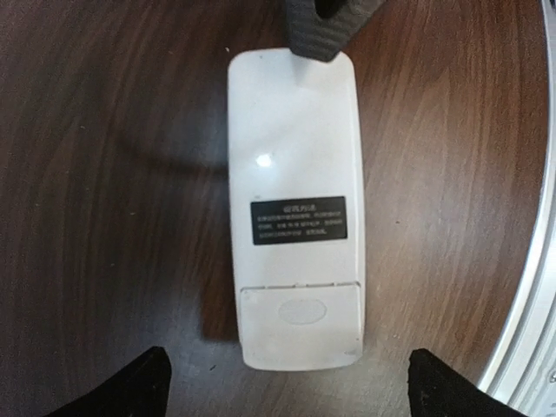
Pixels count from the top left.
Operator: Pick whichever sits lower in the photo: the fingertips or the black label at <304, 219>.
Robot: The fingertips.
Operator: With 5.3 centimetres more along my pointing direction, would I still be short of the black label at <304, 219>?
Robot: No.
